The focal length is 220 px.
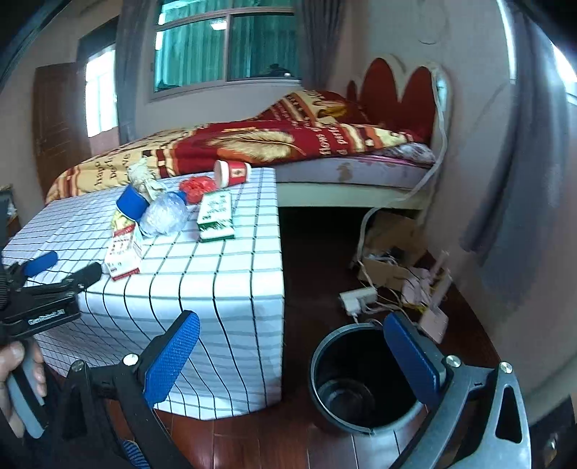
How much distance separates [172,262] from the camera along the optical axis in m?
0.29

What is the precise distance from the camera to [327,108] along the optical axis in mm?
1268

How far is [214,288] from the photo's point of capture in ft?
0.83

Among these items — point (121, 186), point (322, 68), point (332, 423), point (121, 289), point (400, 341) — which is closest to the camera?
point (400, 341)

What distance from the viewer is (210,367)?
356 millimetres

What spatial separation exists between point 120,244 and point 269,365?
328 millimetres

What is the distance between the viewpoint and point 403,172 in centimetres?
78.1

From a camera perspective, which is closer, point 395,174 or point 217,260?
point 217,260

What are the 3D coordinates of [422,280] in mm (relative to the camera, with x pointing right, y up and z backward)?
(570, -139, -834)

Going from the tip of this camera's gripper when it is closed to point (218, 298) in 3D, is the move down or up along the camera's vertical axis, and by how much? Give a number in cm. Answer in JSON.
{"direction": "down", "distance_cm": 2.2}

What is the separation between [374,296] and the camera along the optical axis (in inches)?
29.41

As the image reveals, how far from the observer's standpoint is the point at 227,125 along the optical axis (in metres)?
1.06

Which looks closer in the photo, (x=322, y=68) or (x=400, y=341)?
(x=400, y=341)

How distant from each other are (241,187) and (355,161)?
1.481ft

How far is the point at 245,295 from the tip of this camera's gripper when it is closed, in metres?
0.14

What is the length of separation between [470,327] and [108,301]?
1.05 metres

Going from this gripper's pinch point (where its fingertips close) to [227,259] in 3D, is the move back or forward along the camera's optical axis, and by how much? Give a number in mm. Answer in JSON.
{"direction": "forward", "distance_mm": 163}

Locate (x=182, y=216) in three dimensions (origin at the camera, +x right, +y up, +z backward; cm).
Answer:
(-18.6, 5.5, -34.6)

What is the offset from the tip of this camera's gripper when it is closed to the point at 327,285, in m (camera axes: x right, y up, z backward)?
(0.146, -0.111, -0.739)

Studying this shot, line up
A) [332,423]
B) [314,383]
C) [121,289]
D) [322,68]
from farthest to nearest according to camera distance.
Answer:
1. [322,68]
2. [314,383]
3. [332,423]
4. [121,289]

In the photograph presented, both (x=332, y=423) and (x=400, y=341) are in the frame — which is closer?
(x=400, y=341)

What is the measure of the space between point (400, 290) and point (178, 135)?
1.30m

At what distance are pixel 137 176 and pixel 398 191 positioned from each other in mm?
913

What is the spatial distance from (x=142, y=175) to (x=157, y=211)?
0.12 metres

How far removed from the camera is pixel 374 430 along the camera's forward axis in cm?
24.6

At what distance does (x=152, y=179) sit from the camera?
1.227 ft

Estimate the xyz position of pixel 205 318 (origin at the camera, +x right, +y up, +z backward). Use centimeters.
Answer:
(-11.1, -9.1, -26.2)
